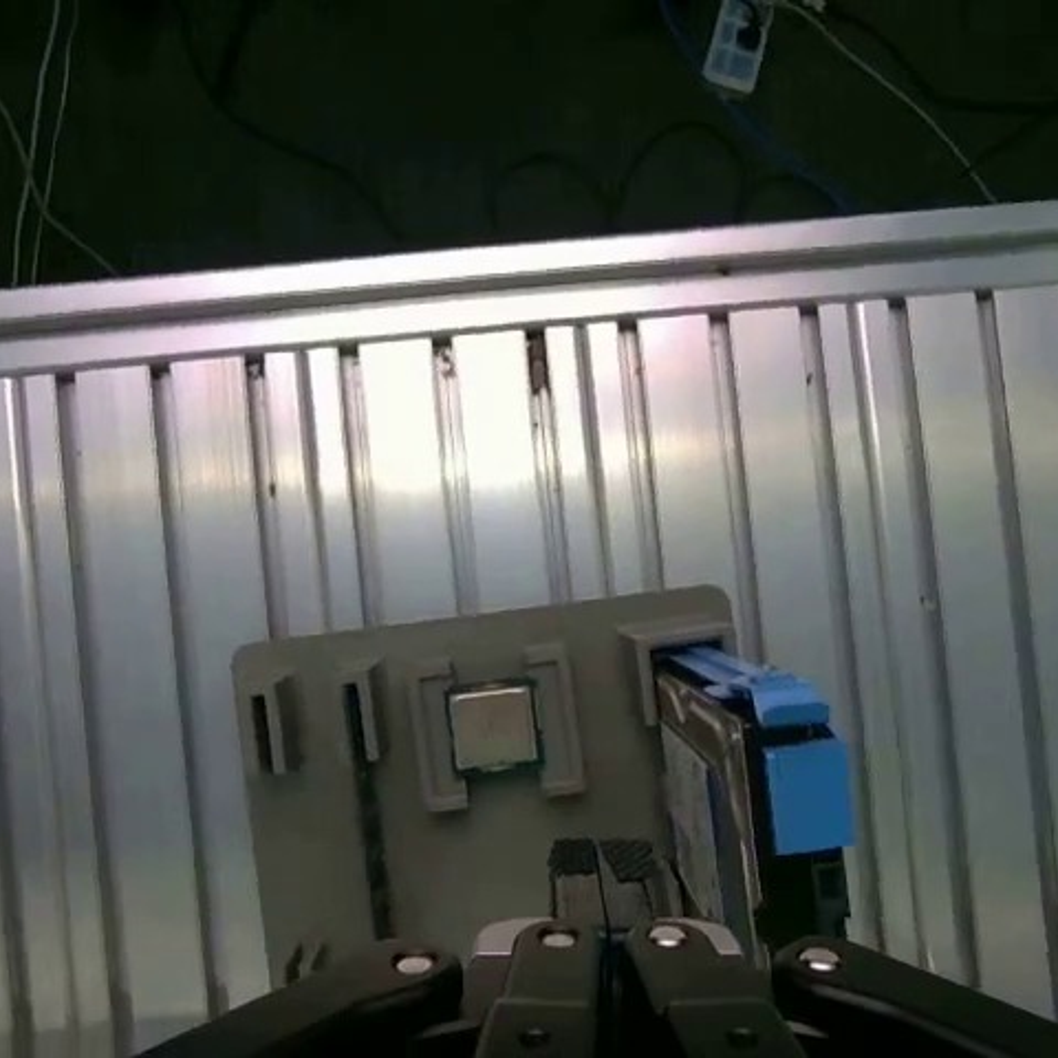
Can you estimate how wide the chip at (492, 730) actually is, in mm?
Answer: A gripper closing on the chip at (492, 730) needs an opening of about 32 mm.
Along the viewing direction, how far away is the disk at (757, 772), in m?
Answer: The disk at (757, 772) sits 0.215 m from the camera.
